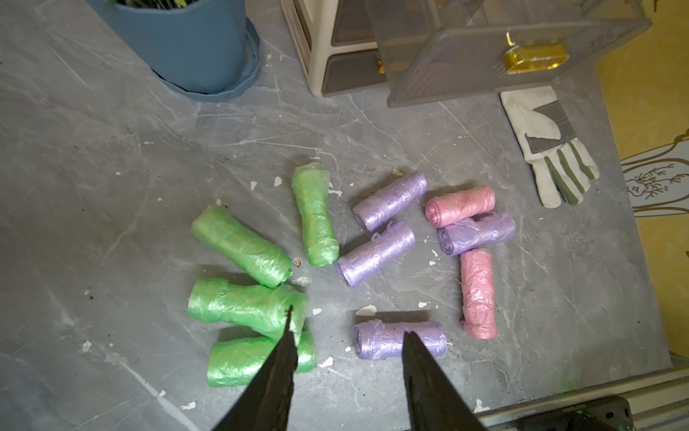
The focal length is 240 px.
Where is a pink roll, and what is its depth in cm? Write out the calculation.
Position in the image: (448, 208)
Edges: (457, 192), (463, 218)
Apparent size = √((463 - 457)² + (218 - 192)²) = 27 px
Actual size ≈ 3.5 cm
Distance from the camera = focal length × actual size / apparent size = 240 × 3.5 / 27 = 31.1 cm
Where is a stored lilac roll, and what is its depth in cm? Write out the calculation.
Position in the image: (393, 198)
Edges: (357, 222), (424, 178)
Apparent size = √((424 - 357)² + (222 - 178)²) = 80 px
Actual size ≈ 10.4 cm
Distance from the camera = focal length × actual size / apparent size = 240 × 10.4 / 80 = 31.2 cm
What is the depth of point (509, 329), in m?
0.344
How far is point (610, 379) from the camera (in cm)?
37.2
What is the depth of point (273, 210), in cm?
29.6
